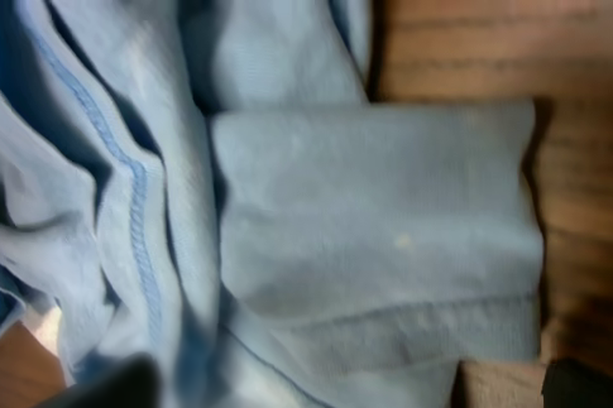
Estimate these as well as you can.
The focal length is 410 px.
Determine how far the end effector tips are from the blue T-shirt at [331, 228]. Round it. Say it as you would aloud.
three centimetres
